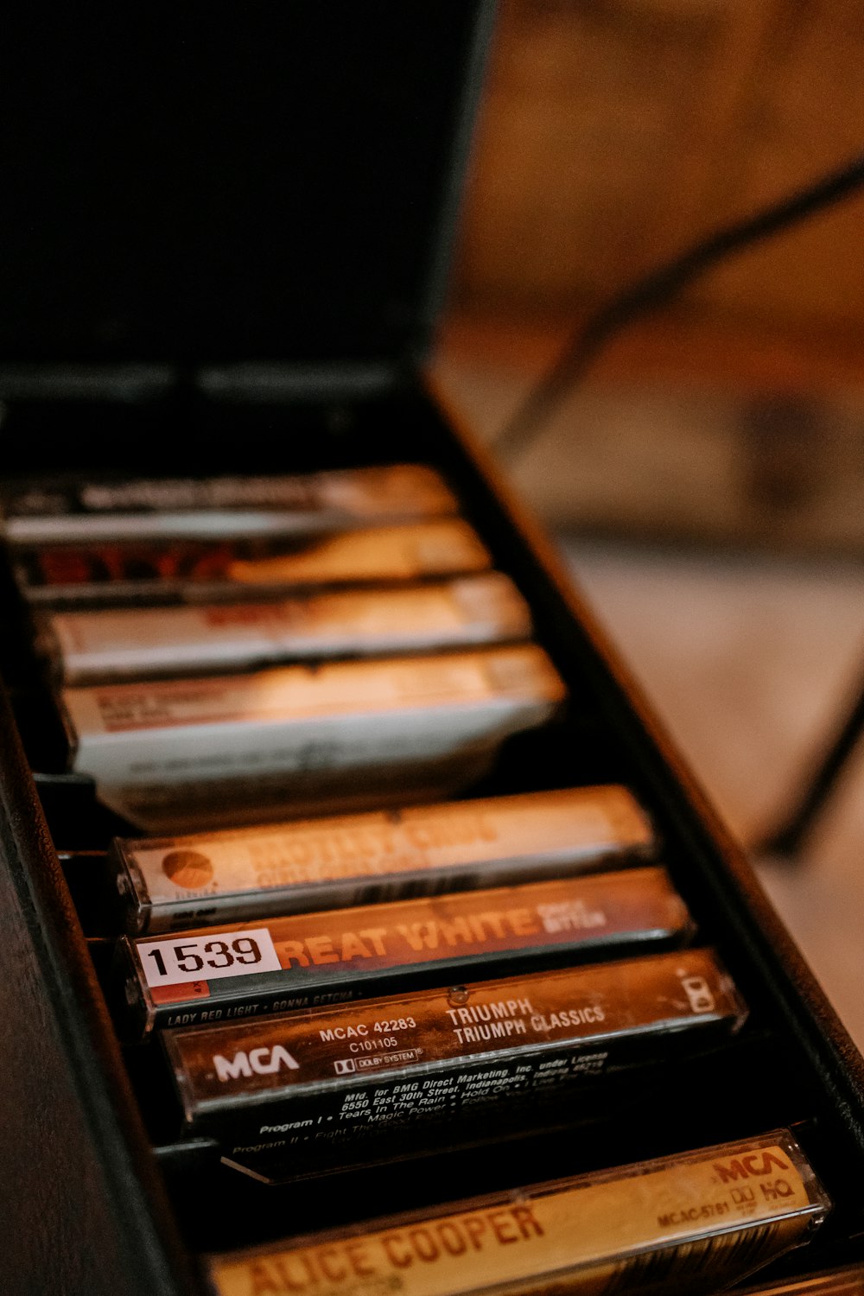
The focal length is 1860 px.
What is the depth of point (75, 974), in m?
0.321
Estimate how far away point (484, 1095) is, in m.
0.355
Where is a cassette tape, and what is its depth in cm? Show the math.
Location: (441, 1057)
Opposite edges: (181, 1104), (736, 995)
Apparent size = √((736 - 181)² + (1104 - 995)²) = 566 px
True size ≈ 10.6 cm
Depth = focal length × true size / apparent size = 1860 × 10.6 / 566 = 34.8 cm
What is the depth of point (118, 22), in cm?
39.4
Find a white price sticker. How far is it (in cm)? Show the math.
Location: (207, 956)
Opposite edges: (140, 963), (275, 950)
Apparent size = √((275 - 140)² + (963 - 950)²) = 136 px
True size ≈ 2.5 cm
Depth = focal length × true size / apparent size = 1860 × 2.5 / 136 = 34.2 cm
